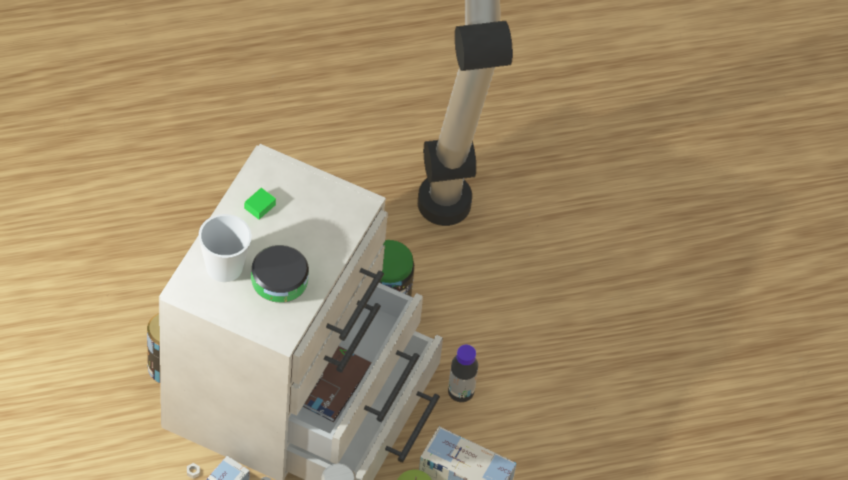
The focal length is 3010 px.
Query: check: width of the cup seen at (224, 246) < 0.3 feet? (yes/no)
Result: yes
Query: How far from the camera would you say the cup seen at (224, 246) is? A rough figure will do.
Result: about 15 feet
